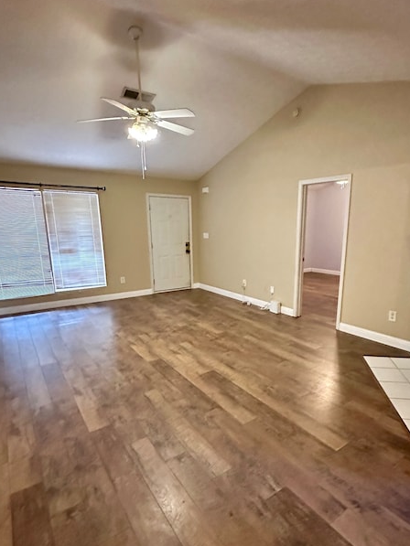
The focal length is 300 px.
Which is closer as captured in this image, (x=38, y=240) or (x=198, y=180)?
(x=38, y=240)

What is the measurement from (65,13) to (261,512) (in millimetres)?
3667

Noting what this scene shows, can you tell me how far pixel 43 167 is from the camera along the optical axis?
5283 millimetres

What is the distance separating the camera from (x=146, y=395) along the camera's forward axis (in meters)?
2.57

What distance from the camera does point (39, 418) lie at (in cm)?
236

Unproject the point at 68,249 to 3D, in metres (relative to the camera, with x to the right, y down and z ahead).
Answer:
(-2.29, -0.36, 5.56)

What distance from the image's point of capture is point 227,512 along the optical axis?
4.71 feet

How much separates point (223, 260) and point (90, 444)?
4.36 meters

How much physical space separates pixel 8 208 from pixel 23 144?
110cm

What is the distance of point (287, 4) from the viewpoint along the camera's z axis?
2064 mm

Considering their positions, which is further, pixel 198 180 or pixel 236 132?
pixel 198 180

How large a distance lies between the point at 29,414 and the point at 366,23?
12.2 feet

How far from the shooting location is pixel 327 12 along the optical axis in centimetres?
205

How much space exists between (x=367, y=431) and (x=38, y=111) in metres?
4.60

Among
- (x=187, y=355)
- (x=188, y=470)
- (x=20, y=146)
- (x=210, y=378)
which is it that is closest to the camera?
(x=188, y=470)

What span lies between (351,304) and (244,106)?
118 inches

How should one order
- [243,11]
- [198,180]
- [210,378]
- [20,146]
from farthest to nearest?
[198,180]
[20,146]
[210,378]
[243,11]

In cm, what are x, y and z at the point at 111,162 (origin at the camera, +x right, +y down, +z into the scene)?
(-149, -178, 537)

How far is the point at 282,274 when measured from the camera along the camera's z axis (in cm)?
465

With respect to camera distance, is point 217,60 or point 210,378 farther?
point 217,60

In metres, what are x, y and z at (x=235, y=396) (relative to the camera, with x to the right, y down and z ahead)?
(0.27, 1.05, 2.46)

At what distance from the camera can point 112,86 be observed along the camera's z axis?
3577 mm

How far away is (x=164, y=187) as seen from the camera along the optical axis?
6335 millimetres
